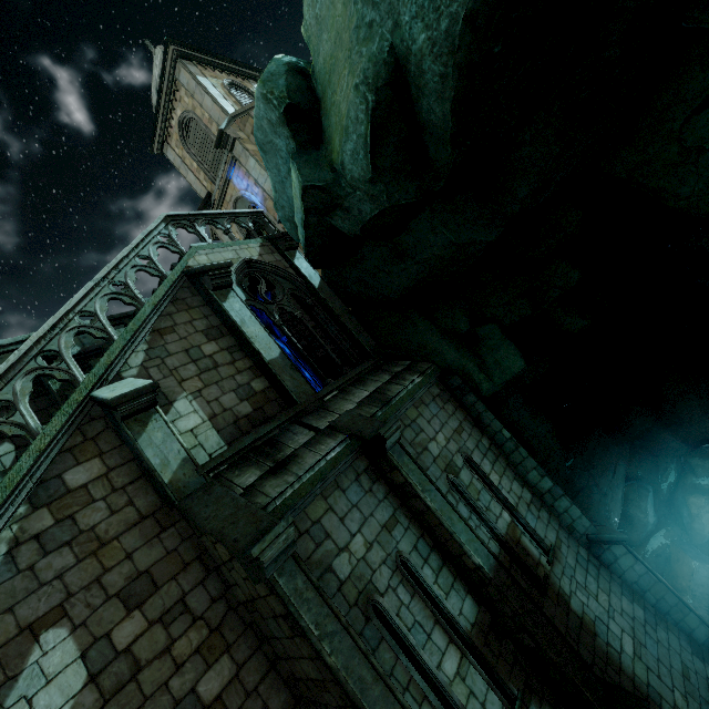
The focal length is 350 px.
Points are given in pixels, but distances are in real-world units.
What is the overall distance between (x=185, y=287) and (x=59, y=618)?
21.9ft

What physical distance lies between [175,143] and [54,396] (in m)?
17.5

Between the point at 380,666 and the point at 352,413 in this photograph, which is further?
the point at 352,413

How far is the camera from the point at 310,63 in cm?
649

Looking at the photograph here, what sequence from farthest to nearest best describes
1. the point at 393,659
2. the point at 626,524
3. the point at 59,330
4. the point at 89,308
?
1. the point at 626,524
2. the point at 89,308
3. the point at 59,330
4. the point at 393,659

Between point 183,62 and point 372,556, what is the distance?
895 inches

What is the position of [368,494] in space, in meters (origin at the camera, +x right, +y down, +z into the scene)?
(0.27, 2.74, 6.94)

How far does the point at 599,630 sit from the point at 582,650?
2.94 feet

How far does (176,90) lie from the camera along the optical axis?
1809 centimetres

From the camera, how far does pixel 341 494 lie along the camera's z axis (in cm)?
665

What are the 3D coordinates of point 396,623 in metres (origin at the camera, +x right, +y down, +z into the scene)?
(0.68, 4.40, 5.80)

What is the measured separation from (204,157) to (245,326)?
1511 cm

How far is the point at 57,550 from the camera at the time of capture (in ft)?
16.4

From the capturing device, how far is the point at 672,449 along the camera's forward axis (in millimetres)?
14969

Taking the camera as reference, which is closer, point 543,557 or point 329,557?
point 329,557

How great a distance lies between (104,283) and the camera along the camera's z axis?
7.64 m

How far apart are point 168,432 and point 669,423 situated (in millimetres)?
18727

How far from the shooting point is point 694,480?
47.1 ft

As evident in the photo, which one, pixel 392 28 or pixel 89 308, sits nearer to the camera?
pixel 392 28

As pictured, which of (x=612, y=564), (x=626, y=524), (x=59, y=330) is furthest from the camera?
(x=626, y=524)

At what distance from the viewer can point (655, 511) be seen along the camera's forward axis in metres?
15.0

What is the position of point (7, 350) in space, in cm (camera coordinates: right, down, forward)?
(-784, -9, 800)

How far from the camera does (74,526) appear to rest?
5.23 m
